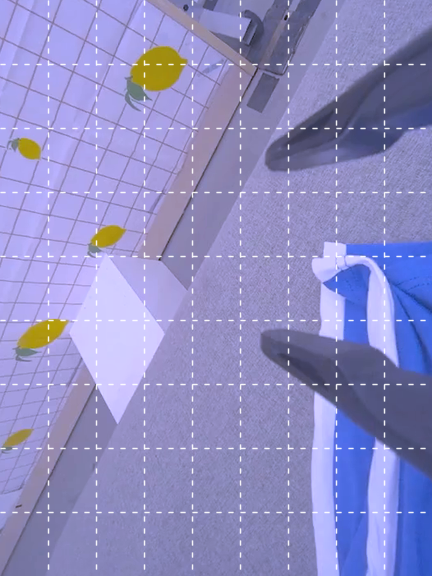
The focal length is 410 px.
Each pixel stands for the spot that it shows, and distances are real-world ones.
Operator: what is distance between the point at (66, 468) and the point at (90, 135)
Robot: It's about 92.9 cm.
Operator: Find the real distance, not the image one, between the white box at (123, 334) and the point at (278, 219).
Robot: About 56.6 cm.
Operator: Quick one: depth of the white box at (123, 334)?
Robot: That's 79.9 cm.
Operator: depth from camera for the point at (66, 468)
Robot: The camera is 117.9 cm from the point at (66, 468).
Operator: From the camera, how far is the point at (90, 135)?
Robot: Around 68.4 cm.
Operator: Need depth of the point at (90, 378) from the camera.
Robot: Close to 107.0 cm.
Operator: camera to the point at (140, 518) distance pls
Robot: The depth is 38.2 cm.
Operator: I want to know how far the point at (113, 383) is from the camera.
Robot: That's 81.7 cm.
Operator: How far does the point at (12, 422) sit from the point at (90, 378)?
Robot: Roughly 19.9 cm in a straight line.
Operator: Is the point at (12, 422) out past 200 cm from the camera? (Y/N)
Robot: N
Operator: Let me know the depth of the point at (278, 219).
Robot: It's about 29.9 cm away.
